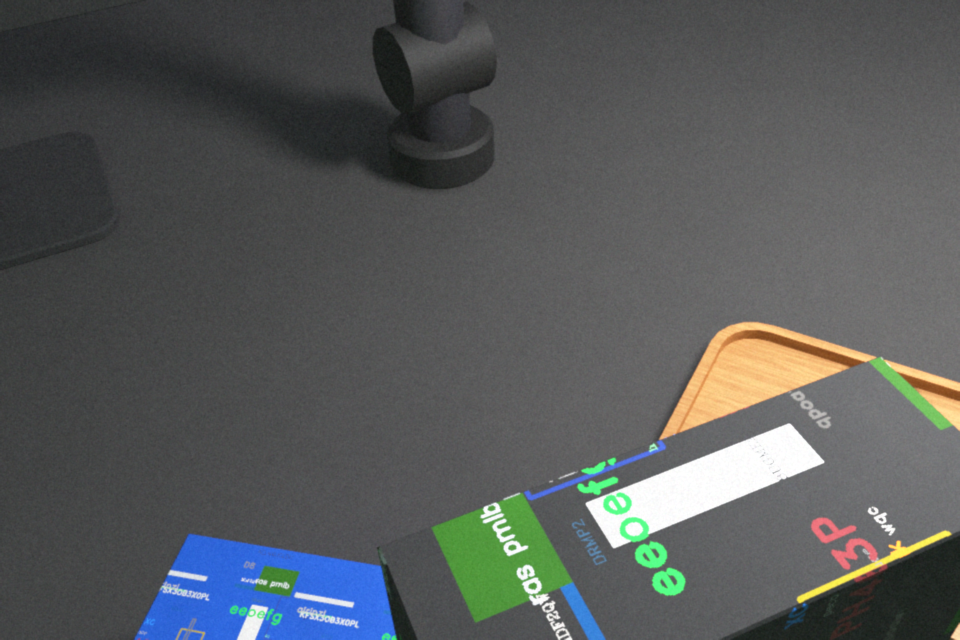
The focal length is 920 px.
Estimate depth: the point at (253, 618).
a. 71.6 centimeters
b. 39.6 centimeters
b.
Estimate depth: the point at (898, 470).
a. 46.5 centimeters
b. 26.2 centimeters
b.
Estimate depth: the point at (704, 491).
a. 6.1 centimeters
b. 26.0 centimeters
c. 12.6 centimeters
b.
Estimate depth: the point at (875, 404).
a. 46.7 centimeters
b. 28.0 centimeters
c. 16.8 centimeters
b.
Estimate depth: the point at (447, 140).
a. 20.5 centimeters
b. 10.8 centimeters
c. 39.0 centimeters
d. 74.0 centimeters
d.
